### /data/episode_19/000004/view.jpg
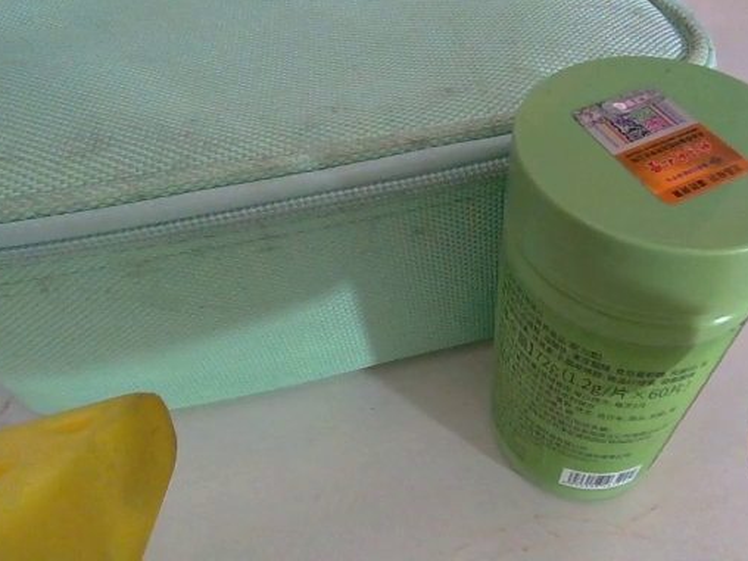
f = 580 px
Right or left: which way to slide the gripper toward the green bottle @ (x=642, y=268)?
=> right
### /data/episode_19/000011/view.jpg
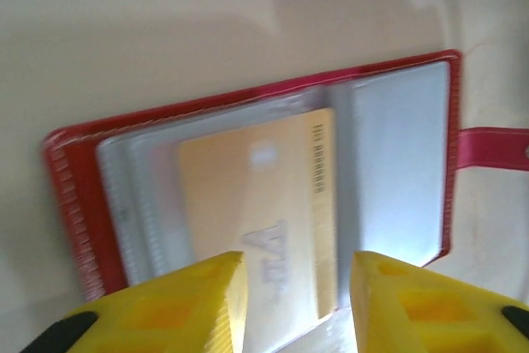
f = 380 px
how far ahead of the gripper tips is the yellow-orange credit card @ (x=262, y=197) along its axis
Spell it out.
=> three centimetres
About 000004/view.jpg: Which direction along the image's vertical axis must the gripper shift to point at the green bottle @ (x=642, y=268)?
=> up
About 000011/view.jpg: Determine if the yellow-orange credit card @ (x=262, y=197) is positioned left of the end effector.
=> yes
